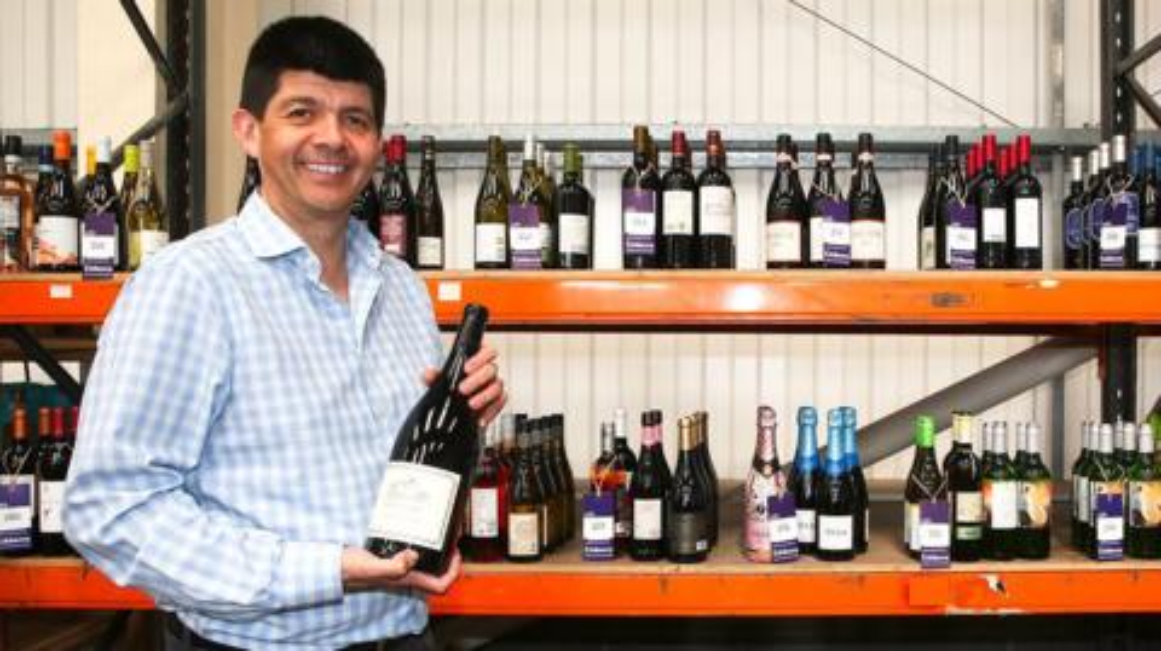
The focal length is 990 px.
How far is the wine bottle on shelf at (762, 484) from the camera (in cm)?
207.8
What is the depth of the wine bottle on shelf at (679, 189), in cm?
211.3
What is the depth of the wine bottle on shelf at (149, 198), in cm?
256.1
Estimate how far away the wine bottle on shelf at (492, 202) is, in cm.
251.4
